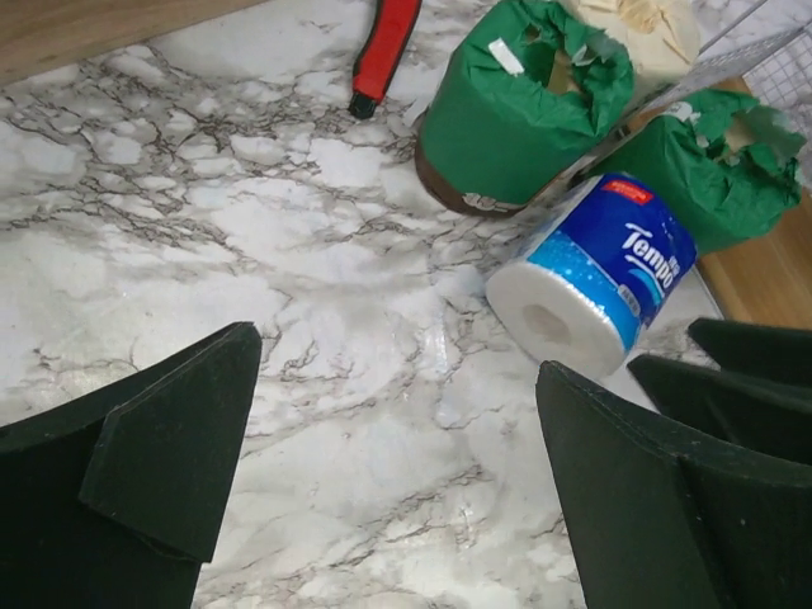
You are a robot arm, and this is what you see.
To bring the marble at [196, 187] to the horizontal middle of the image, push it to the right.
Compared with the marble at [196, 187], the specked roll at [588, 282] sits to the right in the photo.
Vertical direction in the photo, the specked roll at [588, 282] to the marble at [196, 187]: up.
